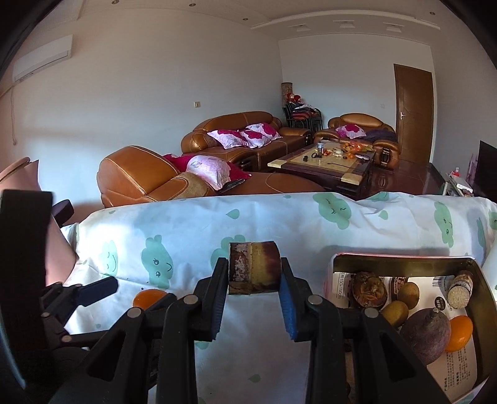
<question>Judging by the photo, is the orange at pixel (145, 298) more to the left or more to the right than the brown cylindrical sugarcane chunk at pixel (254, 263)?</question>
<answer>Left.</answer>
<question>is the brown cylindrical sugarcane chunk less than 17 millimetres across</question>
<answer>Nope.</answer>
